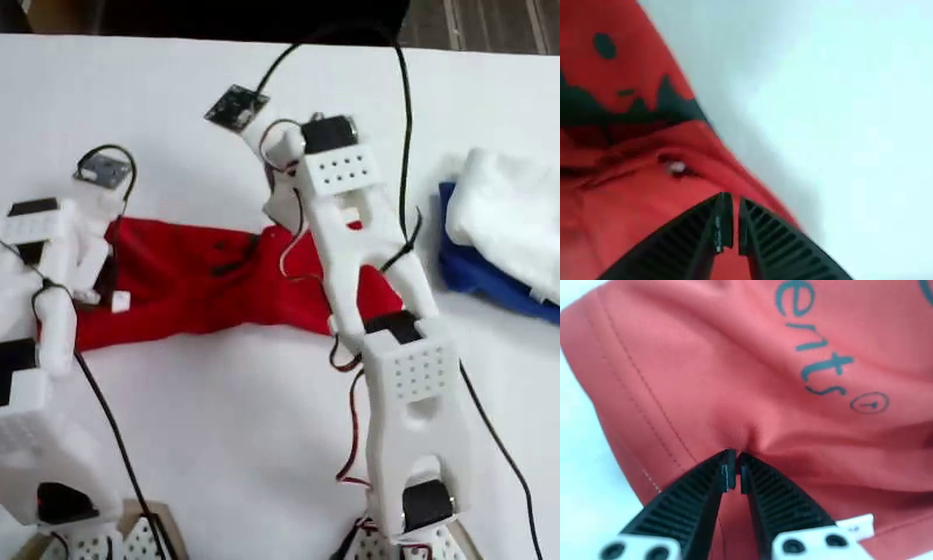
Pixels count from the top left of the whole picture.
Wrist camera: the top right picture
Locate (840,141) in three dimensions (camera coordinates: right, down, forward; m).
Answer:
(0.044, 0.001, 0.173)

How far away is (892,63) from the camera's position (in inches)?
6.52

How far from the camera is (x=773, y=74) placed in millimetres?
163

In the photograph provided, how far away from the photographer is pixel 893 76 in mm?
167

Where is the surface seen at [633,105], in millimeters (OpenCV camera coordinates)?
(-47, -14, 158)

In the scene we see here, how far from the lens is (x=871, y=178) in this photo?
179mm

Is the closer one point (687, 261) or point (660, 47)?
point (687, 261)

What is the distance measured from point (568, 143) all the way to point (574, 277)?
0.06m

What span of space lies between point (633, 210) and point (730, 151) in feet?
0.17

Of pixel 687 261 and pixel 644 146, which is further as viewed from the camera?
pixel 644 146

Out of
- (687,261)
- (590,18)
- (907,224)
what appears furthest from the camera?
(907,224)

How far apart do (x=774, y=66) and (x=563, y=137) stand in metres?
0.09

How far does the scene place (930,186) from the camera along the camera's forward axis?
182 mm

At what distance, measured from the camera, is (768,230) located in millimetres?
111

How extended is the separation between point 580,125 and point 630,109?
22 millimetres

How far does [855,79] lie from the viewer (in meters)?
0.17

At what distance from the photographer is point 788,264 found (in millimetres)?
95

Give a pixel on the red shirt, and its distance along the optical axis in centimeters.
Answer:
[605, 194], 16.2 centimeters
